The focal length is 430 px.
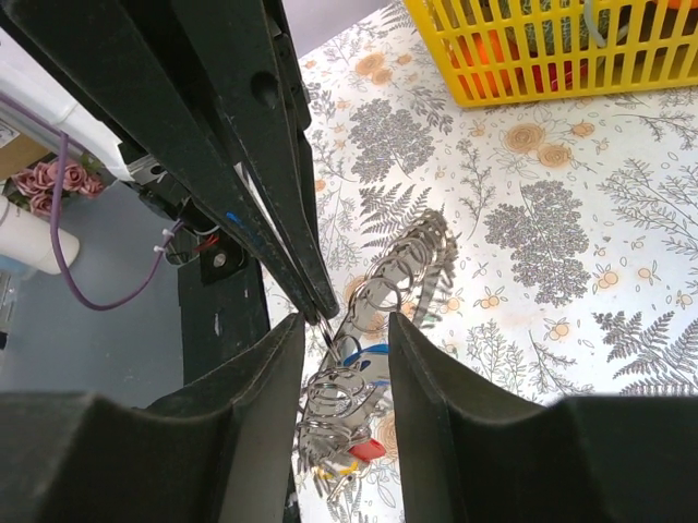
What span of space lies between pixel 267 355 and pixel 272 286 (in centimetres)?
41.8

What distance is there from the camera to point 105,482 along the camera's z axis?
0.034m

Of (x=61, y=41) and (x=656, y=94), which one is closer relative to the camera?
(x=61, y=41)

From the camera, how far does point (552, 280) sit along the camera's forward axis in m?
0.374

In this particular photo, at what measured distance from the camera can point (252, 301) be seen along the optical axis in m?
0.517

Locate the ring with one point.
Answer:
(409,267)

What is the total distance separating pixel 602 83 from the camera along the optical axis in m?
0.417

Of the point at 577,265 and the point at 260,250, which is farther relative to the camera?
the point at 577,265

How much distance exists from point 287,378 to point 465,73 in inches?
16.99

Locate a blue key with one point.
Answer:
(365, 353)

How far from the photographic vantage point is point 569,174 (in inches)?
16.21

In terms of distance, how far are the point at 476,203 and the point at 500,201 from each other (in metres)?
0.024

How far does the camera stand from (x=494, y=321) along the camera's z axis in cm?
38.0

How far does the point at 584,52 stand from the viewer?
0.382m

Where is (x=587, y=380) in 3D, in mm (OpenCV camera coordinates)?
(184, 89, 329)

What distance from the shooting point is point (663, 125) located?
0.393m

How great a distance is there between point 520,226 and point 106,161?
1.433ft

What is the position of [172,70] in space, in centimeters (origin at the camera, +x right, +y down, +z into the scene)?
(-4.7, -5.2, 11.2)

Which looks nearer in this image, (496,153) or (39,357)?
(496,153)

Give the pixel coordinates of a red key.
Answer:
(365,449)
